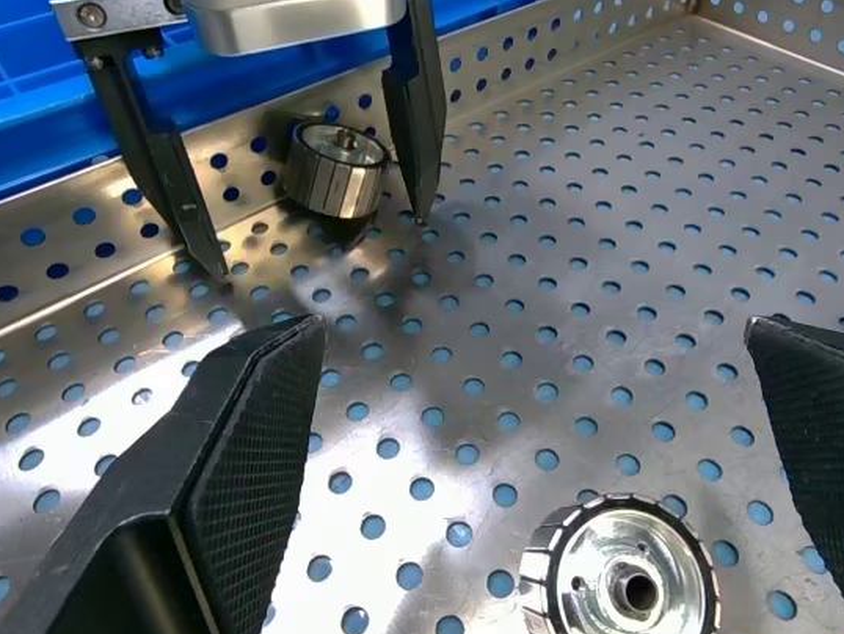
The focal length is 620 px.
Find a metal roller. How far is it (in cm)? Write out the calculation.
Location: (334, 171)
Endpoints: (288, 159), (382, 182)
Span in the image = √((382 - 288)² + (182 - 159)²) = 97 px
Physical span ≈ 3.5 cm
Depth = focal length · physical span / span in the image = 620 · 3.5 / 97 = 22.4 cm
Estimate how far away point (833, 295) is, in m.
0.207
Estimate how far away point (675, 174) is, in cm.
25.2
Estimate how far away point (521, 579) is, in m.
0.138
